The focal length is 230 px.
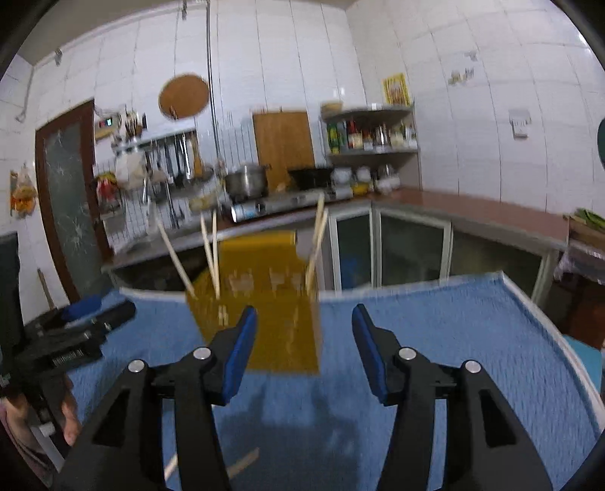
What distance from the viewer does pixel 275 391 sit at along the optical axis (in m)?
0.250

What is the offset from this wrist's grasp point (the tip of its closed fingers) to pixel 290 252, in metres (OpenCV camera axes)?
(-0.017, -0.031, 0.164)

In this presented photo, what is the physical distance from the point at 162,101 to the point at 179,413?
1766 millimetres

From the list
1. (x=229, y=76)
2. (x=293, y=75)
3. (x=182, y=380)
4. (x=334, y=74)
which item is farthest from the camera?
(x=334, y=74)

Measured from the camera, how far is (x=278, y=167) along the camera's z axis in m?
1.608

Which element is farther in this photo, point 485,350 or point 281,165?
point 281,165

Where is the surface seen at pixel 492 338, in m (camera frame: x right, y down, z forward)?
(0.288, 0.138, 0.247)

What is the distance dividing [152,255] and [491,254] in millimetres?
1487

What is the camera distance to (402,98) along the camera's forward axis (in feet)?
4.688

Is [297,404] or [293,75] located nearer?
[297,404]

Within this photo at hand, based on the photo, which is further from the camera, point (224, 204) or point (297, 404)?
point (224, 204)

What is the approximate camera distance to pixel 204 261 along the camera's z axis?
3.662ft

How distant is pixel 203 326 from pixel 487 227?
969mm

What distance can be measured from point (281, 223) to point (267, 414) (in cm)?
103.4

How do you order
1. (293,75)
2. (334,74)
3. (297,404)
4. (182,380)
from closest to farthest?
1. (182,380)
2. (297,404)
3. (293,75)
4. (334,74)

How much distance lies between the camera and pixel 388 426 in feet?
0.591

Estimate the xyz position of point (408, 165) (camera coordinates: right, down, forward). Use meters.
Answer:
(0.837, -0.653, 1.625)

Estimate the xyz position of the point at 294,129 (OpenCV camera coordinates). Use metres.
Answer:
(-0.065, -0.886, 1.584)

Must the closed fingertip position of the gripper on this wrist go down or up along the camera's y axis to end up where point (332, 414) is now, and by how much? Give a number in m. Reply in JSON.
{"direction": "down", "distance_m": 0.149}

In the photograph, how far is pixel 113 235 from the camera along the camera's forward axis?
1236 millimetres

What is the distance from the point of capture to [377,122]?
1.600 meters

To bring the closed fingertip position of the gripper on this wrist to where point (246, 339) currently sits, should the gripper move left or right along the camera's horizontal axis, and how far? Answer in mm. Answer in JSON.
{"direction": "left", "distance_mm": 26}

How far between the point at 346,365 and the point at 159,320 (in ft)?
1.257

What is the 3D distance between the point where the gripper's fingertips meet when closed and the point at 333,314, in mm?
278

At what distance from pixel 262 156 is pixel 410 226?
3.545 ft

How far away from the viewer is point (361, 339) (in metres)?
0.099

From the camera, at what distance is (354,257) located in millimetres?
1415
